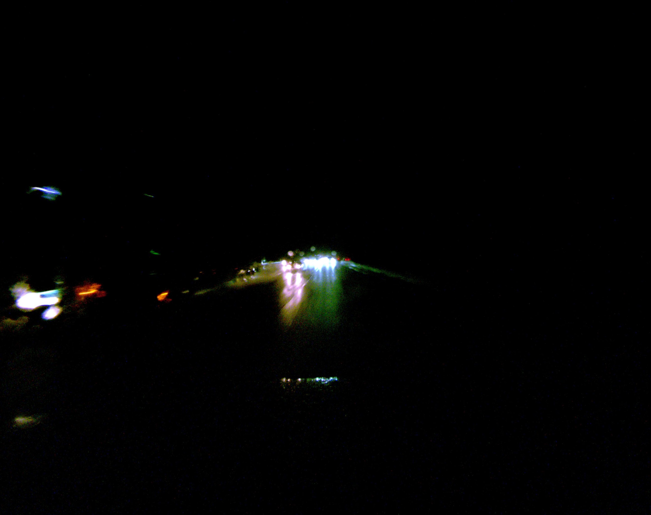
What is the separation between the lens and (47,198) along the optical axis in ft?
17.9

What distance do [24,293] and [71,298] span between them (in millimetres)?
946

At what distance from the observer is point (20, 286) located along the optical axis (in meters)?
5.36

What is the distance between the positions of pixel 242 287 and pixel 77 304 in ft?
28.8

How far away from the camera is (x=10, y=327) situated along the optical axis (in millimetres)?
5157

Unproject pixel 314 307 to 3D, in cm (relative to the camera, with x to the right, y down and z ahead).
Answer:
(-41, 158, 762)

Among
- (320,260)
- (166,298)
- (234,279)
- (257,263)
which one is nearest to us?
(166,298)

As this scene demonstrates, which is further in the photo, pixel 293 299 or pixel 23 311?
pixel 293 299

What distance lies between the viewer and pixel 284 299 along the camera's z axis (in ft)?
31.7

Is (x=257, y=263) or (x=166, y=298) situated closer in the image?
(x=166, y=298)

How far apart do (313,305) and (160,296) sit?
5.54 metres

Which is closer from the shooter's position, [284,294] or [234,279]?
[284,294]

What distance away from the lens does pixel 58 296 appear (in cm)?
532

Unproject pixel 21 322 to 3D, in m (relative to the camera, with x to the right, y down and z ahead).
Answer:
(-7.02, 1.43, 5.26)

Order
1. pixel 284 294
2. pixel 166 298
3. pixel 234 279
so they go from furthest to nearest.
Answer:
pixel 234 279 > pixel 284 294 > pixel 166 298

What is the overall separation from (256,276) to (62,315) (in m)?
13.7

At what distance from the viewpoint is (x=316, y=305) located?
8.09 meters

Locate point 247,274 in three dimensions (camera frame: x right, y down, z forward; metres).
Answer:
(-6.07, 1.13, 17.49)

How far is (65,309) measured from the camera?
17.6ft

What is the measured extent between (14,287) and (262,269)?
15997 mm

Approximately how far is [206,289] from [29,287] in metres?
6.77

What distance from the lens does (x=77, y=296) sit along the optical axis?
559 cm

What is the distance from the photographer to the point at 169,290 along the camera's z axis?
8.76 m
